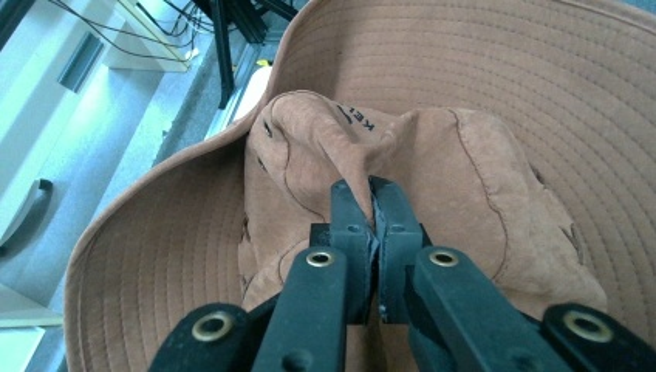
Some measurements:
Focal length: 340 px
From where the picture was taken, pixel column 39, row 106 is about 43 inches away.
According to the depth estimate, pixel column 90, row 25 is 45 inches from the camera.
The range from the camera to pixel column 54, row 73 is 43 inches.
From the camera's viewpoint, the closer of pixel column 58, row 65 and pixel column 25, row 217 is pixel column 58, row 65.
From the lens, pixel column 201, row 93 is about 58 inches away.
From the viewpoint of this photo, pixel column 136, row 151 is 58 inches away.
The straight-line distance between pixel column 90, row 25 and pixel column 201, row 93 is 17 inches.
